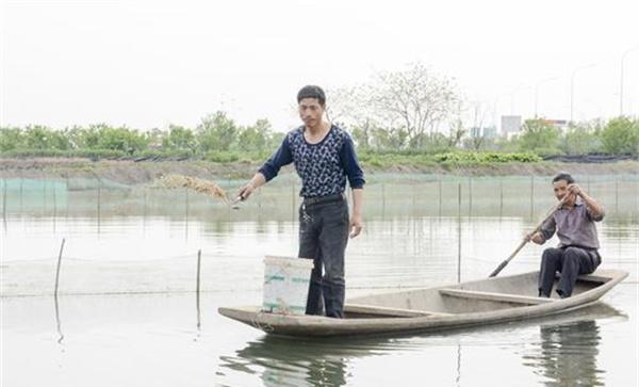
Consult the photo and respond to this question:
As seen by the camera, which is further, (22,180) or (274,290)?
(22,180)

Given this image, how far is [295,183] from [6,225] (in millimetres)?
17147

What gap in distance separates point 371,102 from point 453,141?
5.39 m

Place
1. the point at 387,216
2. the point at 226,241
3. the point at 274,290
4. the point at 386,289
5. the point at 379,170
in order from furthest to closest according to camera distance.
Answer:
the point at 379,170 → the point at 387,216 → the point at 226,241 → the point at 386,289 → the point at 274,290

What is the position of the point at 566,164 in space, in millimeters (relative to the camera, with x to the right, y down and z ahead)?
(12003, -1400, 54031)

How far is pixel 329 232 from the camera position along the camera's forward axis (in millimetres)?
7605

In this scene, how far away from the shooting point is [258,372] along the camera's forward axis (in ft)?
22.0

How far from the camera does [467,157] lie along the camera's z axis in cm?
5312

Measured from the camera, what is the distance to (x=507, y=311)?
8.29m

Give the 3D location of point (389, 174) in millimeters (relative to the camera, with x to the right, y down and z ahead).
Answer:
(3019, -830, 48031)

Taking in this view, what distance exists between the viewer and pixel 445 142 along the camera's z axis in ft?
203

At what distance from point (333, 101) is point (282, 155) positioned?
2045 inches

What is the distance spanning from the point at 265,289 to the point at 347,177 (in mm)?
985

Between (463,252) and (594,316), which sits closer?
(594,316)

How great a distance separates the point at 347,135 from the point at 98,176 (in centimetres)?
3902

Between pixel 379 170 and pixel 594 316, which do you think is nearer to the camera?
pixel 594 316

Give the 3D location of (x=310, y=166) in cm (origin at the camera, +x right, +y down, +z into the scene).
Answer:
(-6, -18, 759)

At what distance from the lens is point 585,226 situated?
950cm

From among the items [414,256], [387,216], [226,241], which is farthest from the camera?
[387,216]

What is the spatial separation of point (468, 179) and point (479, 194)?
4698mm

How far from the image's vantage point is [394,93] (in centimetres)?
5972

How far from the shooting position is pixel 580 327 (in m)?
8.55

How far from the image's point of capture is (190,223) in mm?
22547
